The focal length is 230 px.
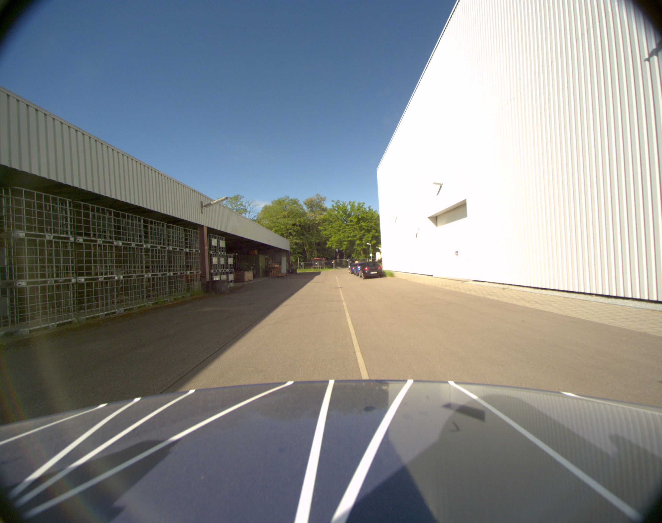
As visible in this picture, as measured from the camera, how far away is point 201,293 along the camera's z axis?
491 inches

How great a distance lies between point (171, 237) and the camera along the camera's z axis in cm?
1112

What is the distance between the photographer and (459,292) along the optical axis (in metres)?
9.93

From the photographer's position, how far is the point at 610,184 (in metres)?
5.86

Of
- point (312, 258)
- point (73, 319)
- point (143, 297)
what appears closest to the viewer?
point (73, 319)

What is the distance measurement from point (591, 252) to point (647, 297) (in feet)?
5.06

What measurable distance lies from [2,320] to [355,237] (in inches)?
1856

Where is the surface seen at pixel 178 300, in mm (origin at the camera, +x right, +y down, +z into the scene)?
(-7013, 1685, 10621)

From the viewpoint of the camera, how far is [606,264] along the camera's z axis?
604 cm

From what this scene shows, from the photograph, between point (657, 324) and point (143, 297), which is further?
point (143, 297)

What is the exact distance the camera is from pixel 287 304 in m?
9.66

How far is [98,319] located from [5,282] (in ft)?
6.86

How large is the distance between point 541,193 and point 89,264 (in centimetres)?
1520

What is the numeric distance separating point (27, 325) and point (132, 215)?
10.6 m

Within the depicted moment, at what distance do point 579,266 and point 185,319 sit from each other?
39.4ft

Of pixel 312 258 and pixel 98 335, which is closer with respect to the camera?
pixel 98 335

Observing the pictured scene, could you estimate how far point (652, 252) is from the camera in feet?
16.8

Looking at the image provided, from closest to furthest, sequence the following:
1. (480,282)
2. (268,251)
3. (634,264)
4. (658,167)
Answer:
(658,167) → (634,264) → (480,282) → (268,251)

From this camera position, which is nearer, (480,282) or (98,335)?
(98,335)

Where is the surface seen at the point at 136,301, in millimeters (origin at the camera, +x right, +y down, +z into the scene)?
(-8153, 1540, 9694)

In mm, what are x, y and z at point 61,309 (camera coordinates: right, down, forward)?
(-7273, 1227, 6235)

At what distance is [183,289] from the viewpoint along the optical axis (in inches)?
436

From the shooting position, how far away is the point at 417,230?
19.2 metres
